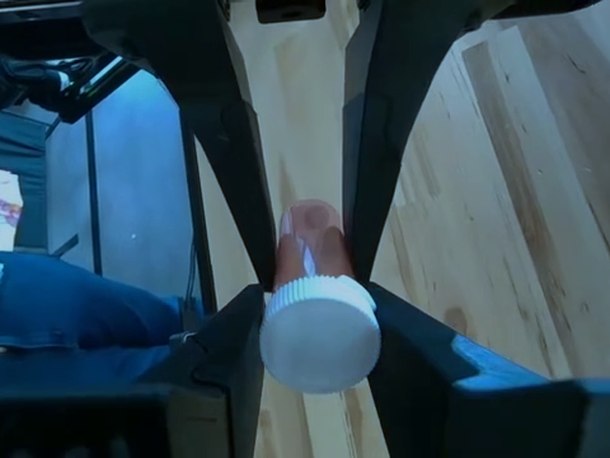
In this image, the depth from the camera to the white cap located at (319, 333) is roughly 9 cm.
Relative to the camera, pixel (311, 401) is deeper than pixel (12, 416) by 36 cm.
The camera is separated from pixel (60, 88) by 62 cm.
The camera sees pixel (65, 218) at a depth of 208 cm.
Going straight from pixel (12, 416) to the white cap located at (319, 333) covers 6 cm.
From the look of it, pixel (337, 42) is 43 cm from the camera.
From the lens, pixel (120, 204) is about 185 cm away.
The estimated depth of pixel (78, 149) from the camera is 210 cm.
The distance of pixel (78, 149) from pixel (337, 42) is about 209 cm.
